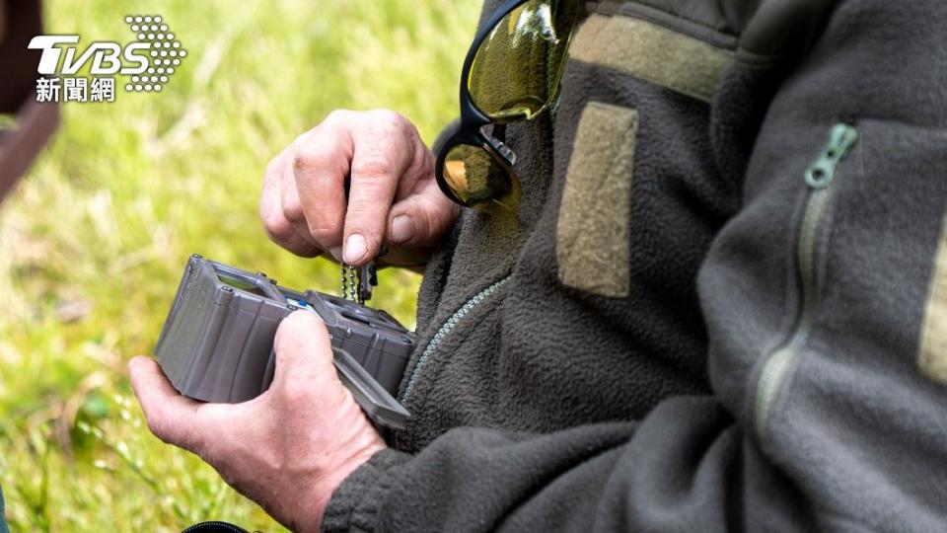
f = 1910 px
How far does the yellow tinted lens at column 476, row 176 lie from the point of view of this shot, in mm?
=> Depth: 1227 mm.
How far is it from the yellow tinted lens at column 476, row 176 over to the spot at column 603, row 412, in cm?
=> Approximately 20.7 cm.
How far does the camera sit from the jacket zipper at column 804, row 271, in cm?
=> It's about 95.6 cm away.
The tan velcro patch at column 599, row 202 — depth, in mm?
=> Somewhere near 1063 mm.
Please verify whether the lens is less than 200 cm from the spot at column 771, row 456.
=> yes
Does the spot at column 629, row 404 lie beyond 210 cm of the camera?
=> no
